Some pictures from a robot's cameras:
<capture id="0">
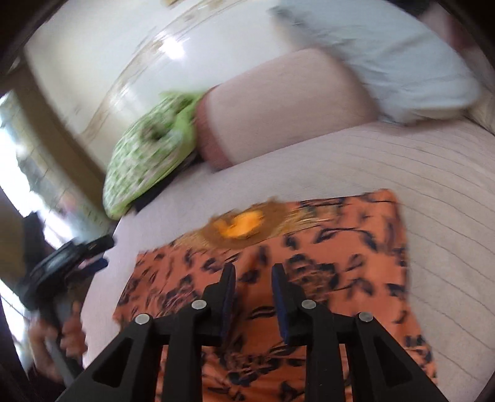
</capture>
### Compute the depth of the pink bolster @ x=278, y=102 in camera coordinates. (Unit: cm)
Approximately 37.8 cm.

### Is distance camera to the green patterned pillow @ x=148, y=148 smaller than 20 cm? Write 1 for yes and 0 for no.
0

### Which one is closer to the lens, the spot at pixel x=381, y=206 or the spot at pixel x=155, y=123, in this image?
The spot at pixel x=381, y=206.

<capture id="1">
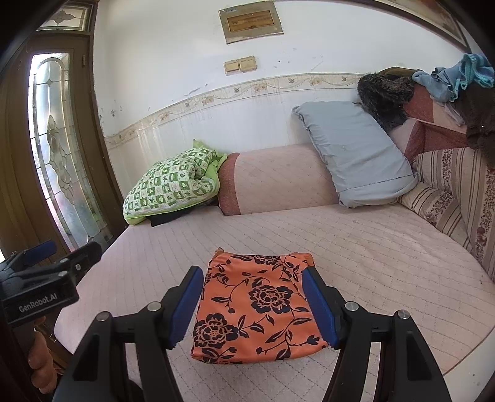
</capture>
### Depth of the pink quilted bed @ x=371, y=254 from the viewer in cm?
Approximately 42.7 cm.

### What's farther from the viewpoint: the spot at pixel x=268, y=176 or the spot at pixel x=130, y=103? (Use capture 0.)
The spot at pixel x=130, y=103.

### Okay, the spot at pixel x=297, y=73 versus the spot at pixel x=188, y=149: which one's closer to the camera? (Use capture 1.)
The spot at pixel x=297, y=73.

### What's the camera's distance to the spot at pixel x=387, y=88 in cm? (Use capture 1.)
Approximately 54.0 cm.

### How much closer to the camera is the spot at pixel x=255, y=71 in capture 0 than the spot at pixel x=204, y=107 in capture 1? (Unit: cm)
52.3 cm.

